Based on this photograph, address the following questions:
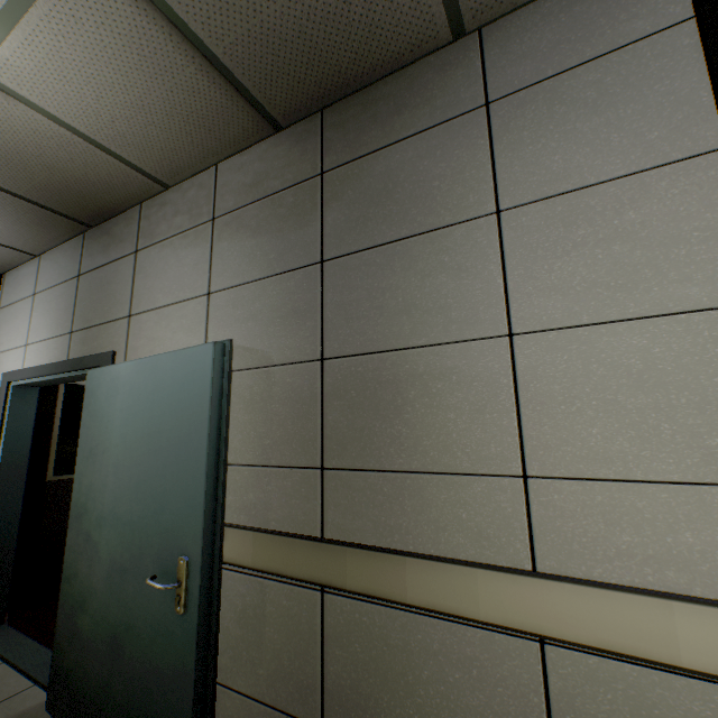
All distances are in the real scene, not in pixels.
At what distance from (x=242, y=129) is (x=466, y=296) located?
1.62 meters

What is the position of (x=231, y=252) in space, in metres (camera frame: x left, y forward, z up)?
(0.74, 2.10, 0.62)

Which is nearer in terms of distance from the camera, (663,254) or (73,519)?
(663,254)

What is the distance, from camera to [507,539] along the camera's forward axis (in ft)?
3.92

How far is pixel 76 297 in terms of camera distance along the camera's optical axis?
2.95m

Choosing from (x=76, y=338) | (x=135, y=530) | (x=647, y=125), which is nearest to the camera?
(x=647, y=125)

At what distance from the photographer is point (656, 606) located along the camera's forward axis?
3.16 feet

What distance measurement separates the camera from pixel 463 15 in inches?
57.9

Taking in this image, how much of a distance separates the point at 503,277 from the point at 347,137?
3.65 ft

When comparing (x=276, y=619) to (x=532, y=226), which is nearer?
(x=532, y=226)

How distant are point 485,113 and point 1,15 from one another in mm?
2004

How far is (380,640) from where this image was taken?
134 cm

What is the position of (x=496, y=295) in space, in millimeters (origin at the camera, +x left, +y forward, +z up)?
(-511, 1334, 236)

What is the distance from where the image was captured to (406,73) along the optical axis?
1690 mm

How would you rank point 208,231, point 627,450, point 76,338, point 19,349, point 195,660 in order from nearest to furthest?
1. point 627,450
2. point 195,660
3. point 208,231
4. point 76,338
5. point 19,349

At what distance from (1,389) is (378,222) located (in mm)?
3927

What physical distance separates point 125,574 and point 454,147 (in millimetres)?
2594

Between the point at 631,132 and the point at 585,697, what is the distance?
176cm

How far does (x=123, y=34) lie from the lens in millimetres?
1521

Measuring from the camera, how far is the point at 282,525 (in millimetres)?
1634

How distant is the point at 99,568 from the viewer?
2.01m

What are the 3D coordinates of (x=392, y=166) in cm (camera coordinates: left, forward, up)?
(-15, 165, 88)

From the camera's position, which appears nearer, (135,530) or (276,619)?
(276,619)
